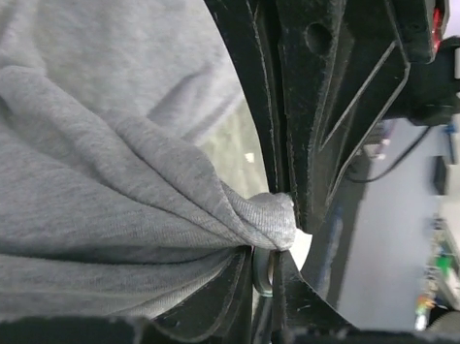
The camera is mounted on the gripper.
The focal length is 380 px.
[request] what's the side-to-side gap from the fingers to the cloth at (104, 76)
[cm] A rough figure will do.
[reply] 10 cm left.
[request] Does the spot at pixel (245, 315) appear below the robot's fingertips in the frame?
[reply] Yes.
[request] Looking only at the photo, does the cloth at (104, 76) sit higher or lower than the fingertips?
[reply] Higher.
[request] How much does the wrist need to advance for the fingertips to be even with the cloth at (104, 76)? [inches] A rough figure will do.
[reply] Approx. 5 in.
